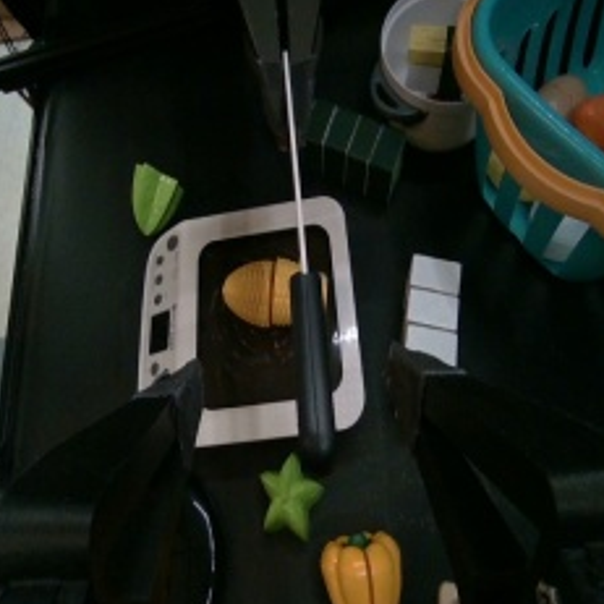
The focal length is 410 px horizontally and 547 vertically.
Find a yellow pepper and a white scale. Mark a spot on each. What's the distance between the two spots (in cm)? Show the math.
Yellow pepper: at (362, 573), depth ≈ 25.9 cm
White scale: at (249, 385), depth ≈ 31.7 cm
Difference in the image plane ≈ 11.2 cm
Depth difference = 31.7 − 25.9 = 5.8 cm
Straight-line distance = √(difference in the image plane² + depth difference²) = √(11.2² + 5.8²) = 12.6 cm
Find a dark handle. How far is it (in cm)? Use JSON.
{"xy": [385, 100], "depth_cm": 37.1}
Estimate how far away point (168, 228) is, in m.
0.405
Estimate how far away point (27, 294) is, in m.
0.404
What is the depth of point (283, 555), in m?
0.298
